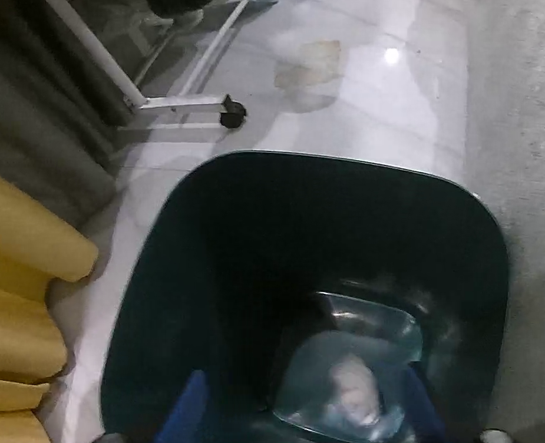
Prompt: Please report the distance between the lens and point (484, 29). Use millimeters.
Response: 321

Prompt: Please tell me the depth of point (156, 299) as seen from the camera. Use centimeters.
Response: 23.9

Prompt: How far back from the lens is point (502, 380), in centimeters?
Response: 12.2

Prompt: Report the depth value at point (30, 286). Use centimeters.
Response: 55.4

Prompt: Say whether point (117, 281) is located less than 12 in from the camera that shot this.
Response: No

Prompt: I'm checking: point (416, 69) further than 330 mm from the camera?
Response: Yes

